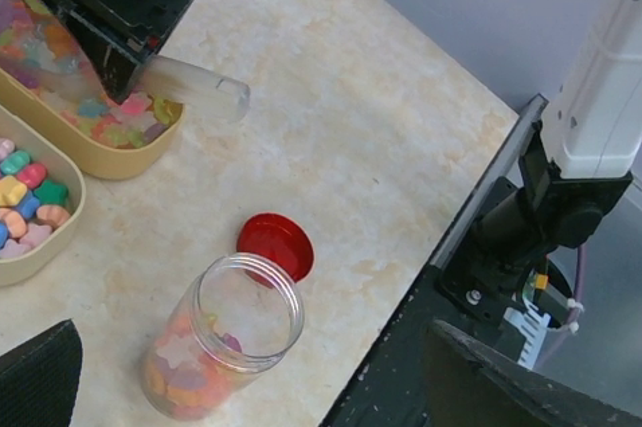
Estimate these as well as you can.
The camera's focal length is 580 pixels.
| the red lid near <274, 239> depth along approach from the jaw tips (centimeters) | 24 |
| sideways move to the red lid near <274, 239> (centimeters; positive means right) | 2 |
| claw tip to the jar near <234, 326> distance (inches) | 6 |
